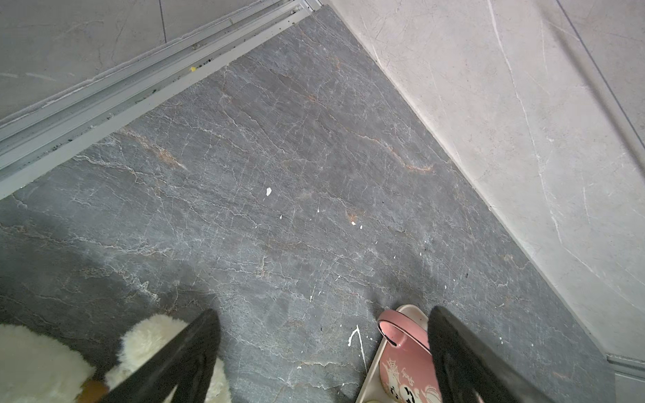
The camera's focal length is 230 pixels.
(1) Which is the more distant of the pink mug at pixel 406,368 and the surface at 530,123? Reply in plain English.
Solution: Of the two, the pink mug at pixel 406,368 and the surface at 530,123, the farther is the surface at 530,123.
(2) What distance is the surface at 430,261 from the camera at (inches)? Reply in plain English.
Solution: The surface at 430,261 appears at a camera distance of 15.6 in.
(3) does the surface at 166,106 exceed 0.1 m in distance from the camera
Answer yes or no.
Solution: yes
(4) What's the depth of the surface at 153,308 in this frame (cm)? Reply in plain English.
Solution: Relative to the camera, the surface at 153,308 sits at a depth of 22.3 cm.
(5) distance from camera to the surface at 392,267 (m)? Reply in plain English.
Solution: Measured from the camera, the surface at 392,267 is 0.357 m away.
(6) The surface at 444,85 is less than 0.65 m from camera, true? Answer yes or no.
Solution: yes
